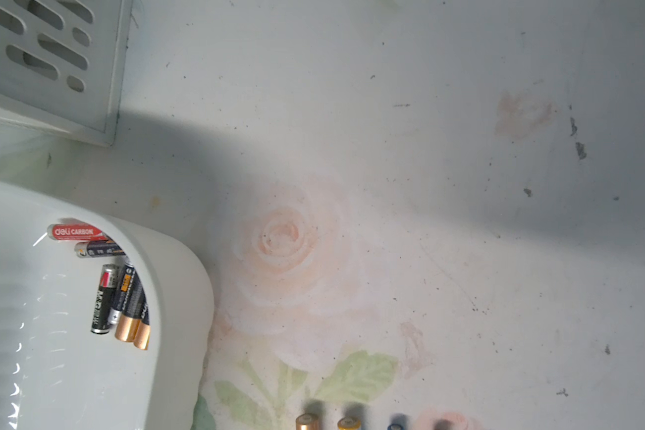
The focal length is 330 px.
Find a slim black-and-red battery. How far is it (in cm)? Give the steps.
Location: (107, 280)
Opposite edges: (100, 334), (110, 263)
Apparent size = √((110 - 100)² + (334 - 263)²) = 72 px
True size ≈ 4.5 cm
Depth = focal length · true size / apparent size = 330 · 4.5 / 72 = 20.6 cm
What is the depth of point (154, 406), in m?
0.159
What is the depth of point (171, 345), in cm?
16.0
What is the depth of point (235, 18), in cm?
20.6
